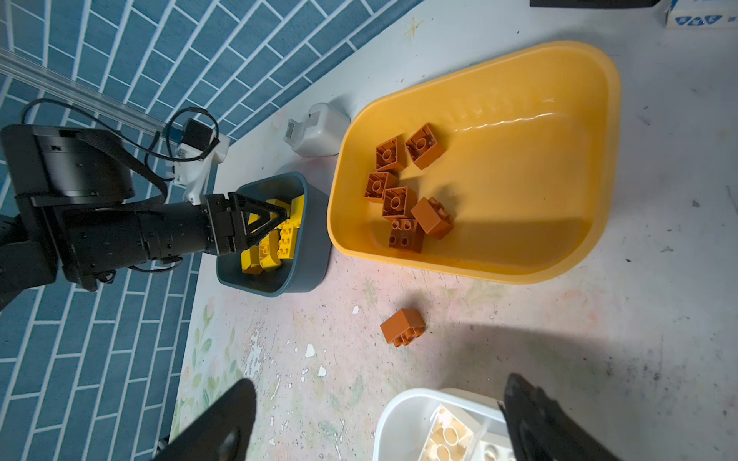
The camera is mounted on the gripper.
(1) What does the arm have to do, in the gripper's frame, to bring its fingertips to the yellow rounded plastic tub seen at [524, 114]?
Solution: Right 0.144 metres, up 0.077 metres, forward 0.207 metres.
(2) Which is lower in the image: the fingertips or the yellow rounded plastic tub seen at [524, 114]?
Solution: The fingertips.
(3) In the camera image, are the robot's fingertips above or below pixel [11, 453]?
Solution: Above.
